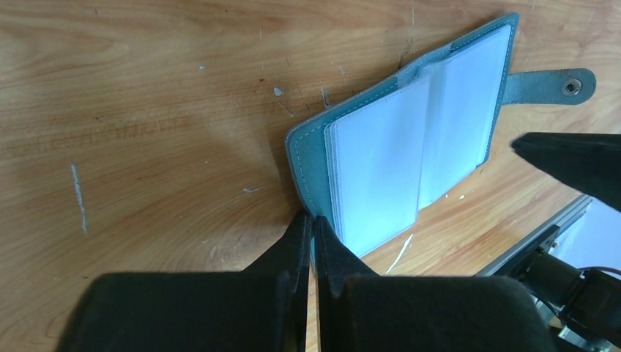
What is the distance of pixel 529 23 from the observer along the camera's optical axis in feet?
0.656

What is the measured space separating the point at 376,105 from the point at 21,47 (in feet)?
0.364

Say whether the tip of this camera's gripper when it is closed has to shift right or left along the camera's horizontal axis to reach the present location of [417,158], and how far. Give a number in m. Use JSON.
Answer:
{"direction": "right", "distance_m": 0.055}

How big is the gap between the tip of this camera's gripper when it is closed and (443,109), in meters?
0.090

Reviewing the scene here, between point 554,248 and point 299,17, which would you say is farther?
point 554,248

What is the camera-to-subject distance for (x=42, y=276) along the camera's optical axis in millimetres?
95

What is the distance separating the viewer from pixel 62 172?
8.7 cm

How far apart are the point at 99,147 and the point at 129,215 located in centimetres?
2.5

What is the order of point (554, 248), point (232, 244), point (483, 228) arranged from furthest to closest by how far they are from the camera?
point (554, 248) → point (483, 228) → point (232, 244)

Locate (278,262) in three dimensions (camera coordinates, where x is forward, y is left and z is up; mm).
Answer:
(86, 10, -23)

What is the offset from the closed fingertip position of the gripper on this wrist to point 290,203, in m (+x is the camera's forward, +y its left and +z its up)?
(-0.006, 0.011, 0.008)

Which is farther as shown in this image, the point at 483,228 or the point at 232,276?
the point at 483,228

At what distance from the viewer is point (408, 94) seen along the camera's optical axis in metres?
0.141

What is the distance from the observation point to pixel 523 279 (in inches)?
18.89

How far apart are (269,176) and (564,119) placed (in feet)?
1.128

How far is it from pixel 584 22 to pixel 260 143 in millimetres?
291

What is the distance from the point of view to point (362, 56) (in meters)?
0.131

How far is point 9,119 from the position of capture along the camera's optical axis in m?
0.076

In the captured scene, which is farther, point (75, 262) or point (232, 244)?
point (232, 244)

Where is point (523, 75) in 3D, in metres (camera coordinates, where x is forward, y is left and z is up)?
(0.197, -0.131, 0.065)

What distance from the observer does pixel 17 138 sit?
78 millimetres

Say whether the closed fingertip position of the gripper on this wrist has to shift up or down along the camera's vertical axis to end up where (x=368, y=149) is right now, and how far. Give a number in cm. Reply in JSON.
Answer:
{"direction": "up", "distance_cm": 3.2}

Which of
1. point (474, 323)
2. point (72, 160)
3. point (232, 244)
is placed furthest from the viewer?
point (232, 244)

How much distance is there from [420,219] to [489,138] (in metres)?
0.074

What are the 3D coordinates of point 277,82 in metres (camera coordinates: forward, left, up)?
(0.114, 0.014, 0.035)

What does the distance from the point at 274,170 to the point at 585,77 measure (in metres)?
0.187

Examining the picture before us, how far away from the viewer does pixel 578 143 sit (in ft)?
0.381
